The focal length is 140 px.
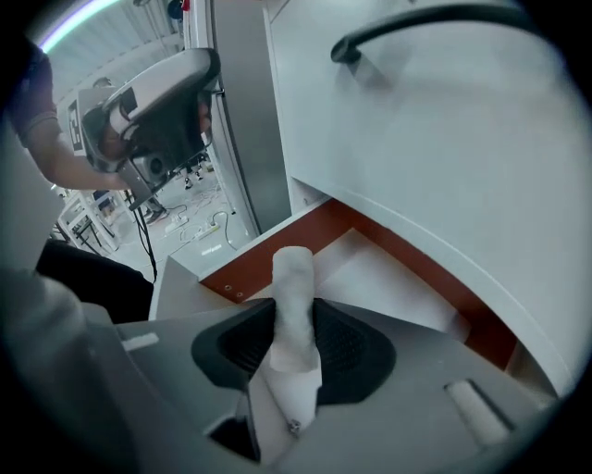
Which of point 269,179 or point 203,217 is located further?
point 203,217

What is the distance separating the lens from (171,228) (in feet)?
3.485

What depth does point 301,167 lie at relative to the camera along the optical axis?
0.152m

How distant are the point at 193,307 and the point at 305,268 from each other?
0.451 ft

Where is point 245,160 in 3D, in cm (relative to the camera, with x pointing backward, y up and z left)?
(-46.9, 26.9, 18.3)

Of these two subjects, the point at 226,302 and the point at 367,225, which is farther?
the point at 367,225

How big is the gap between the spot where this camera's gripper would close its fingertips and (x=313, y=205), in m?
0.141

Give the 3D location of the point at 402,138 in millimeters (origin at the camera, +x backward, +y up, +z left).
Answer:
(-55, 50, -58)

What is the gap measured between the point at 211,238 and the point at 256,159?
691mm

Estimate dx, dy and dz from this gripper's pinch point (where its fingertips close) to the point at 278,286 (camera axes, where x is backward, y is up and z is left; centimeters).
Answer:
(-0.4, 0.9, 0.6)

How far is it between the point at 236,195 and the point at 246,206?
0.199 feet

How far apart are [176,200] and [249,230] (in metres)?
1.577

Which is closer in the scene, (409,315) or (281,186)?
(409,315)

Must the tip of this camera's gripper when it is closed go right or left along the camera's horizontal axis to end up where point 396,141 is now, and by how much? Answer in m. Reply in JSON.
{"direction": "right", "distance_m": 0.063}

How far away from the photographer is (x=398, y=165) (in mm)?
64

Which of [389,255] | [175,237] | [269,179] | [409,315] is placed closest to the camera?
[409,315]

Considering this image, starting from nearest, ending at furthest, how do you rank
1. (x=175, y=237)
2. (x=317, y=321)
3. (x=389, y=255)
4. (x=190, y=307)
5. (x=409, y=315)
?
(x=317, y=321) → (x=190, y=307) → (x=409, y=315) → (x=389, y=255) → (x=175, y=237)

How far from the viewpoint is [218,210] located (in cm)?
113.4

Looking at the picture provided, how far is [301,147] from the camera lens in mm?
137

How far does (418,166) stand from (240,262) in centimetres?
21.0

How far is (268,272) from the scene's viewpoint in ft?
0.754

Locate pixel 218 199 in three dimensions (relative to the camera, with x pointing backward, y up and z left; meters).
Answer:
(-1.271, 0.333, 0.757)

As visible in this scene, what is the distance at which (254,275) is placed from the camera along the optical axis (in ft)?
0.712

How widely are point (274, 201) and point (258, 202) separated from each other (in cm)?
7.5

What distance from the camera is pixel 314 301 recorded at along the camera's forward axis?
4.20 inches

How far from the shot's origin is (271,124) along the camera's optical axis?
17.12 inches

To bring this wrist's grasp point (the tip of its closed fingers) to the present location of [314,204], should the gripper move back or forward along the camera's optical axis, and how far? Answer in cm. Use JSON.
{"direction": "forward", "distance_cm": 10.1}
